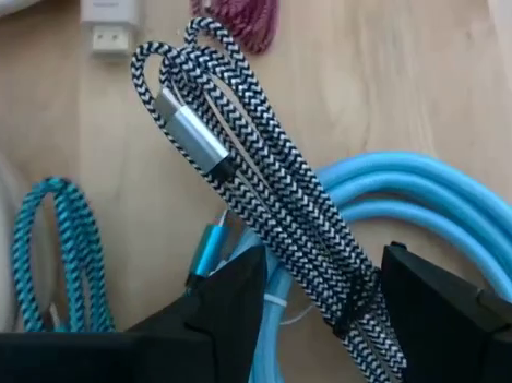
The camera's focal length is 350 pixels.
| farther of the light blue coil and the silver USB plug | the light blue coil |
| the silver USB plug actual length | 2.6 cm |
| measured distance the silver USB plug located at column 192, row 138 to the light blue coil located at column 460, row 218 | 9.8 cm |
